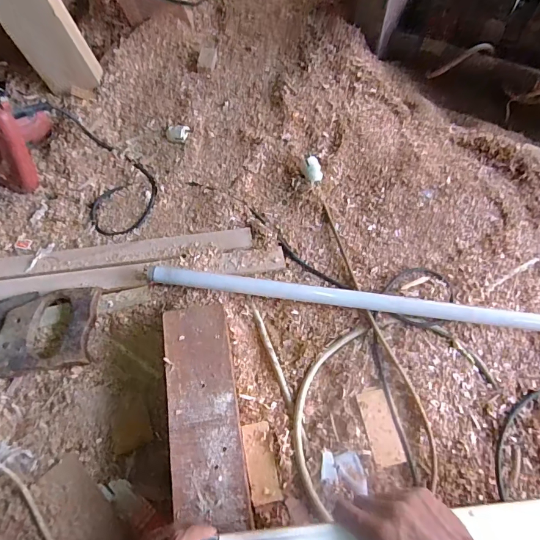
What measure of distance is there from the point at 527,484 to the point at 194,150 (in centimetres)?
73.4

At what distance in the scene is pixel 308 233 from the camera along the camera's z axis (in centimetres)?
65.3

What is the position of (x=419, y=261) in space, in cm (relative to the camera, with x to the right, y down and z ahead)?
(24.5, -1.5, 63.4)

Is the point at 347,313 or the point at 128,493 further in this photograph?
the point at 347,313

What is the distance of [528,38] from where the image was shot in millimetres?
857

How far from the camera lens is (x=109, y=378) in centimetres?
56.2

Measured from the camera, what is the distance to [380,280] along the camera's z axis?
24.11 inches

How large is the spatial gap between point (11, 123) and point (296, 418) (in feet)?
2.128

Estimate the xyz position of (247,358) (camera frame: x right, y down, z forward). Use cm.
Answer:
(-3.4, 13.3, 58.0)

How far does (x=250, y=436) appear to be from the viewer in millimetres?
517

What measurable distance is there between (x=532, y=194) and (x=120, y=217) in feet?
2.479

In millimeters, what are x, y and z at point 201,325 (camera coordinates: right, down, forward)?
(-91, 74, 510)

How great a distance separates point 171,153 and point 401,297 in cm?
48.9

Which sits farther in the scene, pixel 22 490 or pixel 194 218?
pixel 194 218

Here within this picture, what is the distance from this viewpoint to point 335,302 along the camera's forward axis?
1.990 feet

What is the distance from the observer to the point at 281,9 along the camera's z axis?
0.924 metres

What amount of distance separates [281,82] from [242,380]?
1.947 feet

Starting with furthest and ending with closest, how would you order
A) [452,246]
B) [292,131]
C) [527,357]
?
[292,131], [452,246], [527,357]

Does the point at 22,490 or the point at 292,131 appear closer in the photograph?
the point at 22,490

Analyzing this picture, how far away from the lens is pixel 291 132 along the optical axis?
742mm

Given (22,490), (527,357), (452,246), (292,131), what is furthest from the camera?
(292,131)

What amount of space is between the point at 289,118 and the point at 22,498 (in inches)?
28.84

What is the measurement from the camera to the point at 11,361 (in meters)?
0.544
